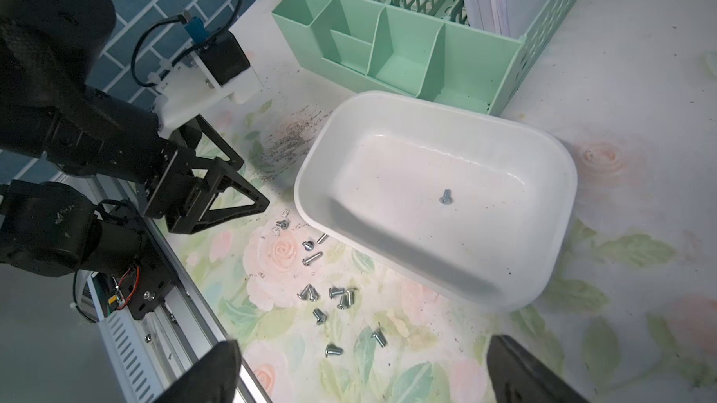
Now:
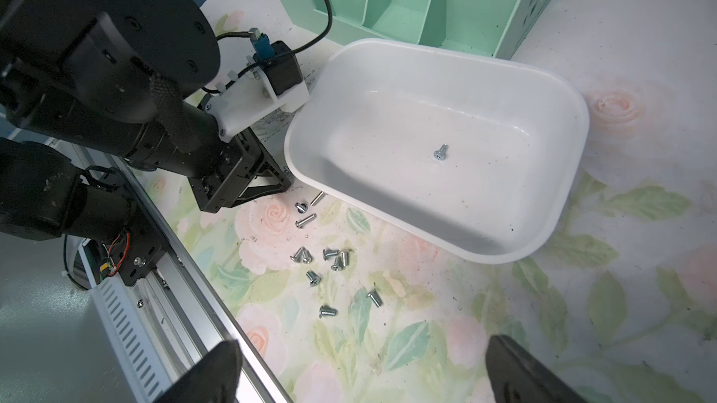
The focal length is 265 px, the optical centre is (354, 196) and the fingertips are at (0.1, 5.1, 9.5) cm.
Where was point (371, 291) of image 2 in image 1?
[375, 331]
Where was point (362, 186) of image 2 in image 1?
[366, 226]
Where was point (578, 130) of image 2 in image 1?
[568, 185]
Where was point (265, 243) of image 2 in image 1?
[272, 280]
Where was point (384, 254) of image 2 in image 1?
[388, 293]
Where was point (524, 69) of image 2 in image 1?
[516, 127]
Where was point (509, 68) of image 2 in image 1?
[502, 124]
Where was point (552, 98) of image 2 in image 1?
[541, 153]
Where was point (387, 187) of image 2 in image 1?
[390, 228]
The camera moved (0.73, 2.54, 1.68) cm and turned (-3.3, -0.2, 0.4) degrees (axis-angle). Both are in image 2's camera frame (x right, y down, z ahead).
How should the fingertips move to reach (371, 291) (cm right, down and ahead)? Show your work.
In image 1: (375, 331)
Lens distortion: small, but non-square pixels can throw off triangulation
Depth ~ 26.4 cm
Right of the camera ~ 1.6 cm
Down from the camera ~ 8.8 cm
From the fingertips = (right, down, depth) - fingertips = (1.6, 8.8, 26.4) - (0.1, 5.1, 9.5) = (1.5, 3.7, 16.9) cm
Between the fingers? no
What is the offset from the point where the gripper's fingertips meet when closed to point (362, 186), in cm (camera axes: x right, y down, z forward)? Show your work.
In image 1: (366, 226)
Lens distortion: small, but non-square pixels can throw off triangulation
Depth ~ 30.3 cm
Right of the camera = (x - centre x) * depth / focal length = (362 - 354) * 30.3 / 265 = 0.9 cm
Down from the camera = (y - centre y) * depth / focal length = (186 - 196) * 30.3 / 265 = -1.1 cm
From the fingertips = (right, down, depth) - fingertips = (0.9, -1.1, 30.3) - (0.1, 5.1, 9.5) = (0.8, -6.2, 20.8) cm
Between the fingers? no
